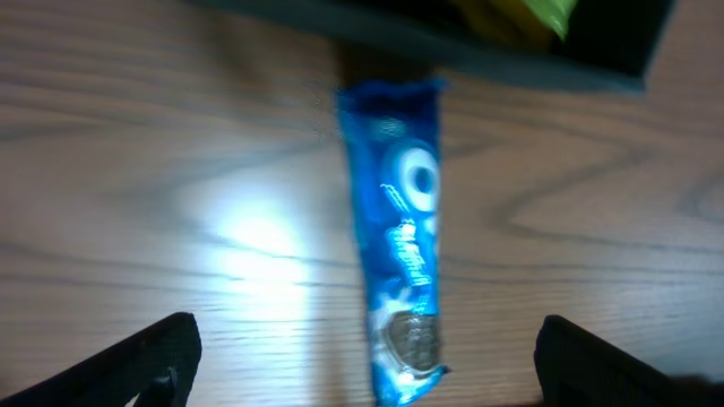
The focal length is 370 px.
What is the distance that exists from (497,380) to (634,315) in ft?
0.380

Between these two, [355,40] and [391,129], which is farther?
[355,40]

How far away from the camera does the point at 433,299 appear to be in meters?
0.182

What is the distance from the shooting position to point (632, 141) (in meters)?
0.225

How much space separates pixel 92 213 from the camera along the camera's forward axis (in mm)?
182

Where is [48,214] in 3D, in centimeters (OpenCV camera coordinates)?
(-15.6, 0.5, 17.9)

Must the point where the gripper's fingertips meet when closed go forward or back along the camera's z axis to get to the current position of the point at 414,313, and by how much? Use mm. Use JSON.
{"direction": "forward", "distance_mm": 89}

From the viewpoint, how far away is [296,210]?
0.659 feet

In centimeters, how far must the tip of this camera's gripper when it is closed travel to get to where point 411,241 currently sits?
8.2

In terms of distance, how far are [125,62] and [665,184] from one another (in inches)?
12.63

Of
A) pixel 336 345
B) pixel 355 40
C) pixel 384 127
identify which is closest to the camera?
pixel 384 127

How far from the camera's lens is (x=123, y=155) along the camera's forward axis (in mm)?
176

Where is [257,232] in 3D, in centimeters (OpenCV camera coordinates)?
(-5.9, 1.6, 20.1)

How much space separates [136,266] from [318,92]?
0.134 metres

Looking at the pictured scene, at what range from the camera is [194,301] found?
0.682 feet

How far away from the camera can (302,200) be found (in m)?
0.199

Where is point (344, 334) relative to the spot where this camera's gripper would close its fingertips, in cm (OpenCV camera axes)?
(-1.2, 4.9, 13.8)

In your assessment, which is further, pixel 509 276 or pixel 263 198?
pixel 509 276

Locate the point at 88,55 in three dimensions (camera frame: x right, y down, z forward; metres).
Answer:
(-0.121, -0.065, 0.160)

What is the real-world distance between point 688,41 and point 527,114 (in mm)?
103

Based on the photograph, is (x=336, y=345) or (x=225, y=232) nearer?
(x=225, y=232)

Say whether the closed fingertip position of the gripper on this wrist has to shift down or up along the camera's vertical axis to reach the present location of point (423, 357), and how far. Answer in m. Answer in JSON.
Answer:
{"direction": "down", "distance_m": 0.048}

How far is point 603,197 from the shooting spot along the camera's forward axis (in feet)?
0.769

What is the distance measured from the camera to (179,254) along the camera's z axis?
0.648 ft

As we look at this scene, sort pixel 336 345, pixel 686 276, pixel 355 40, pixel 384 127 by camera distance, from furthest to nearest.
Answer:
pixel 686 276 → pixel 336 345 → pixel 355 40 → pixel 384 127

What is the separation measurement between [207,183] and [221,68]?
0.057 metres

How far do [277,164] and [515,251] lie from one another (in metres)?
0.158
